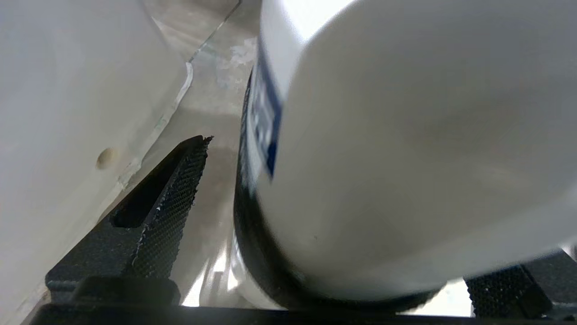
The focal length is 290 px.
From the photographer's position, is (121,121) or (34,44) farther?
(121,121)

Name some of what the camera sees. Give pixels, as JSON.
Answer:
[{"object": "white container", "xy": [406, 157]}]

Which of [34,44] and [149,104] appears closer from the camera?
[34,44]

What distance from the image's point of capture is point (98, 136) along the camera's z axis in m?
0.210

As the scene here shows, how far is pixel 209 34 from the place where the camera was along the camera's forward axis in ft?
1.145

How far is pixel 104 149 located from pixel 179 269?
0.366ft

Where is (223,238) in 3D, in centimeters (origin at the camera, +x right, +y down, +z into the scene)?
(-5.8, 6.7, 25.9)

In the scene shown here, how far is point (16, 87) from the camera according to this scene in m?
0.149

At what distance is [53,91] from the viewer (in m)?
0.167

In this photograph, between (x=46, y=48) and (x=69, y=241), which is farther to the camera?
(x=69, y=241)

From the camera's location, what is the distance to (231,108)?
31.1cm

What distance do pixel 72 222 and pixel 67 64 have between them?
11.5 cm

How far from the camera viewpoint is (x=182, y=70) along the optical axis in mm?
290

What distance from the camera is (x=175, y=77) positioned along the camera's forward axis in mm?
277

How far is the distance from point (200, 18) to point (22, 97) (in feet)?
0.821

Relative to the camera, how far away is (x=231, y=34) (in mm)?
357

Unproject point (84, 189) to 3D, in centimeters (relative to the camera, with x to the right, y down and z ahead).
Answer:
(-15.1, 2.0, 21.3)

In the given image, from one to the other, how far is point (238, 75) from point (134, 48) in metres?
0.131
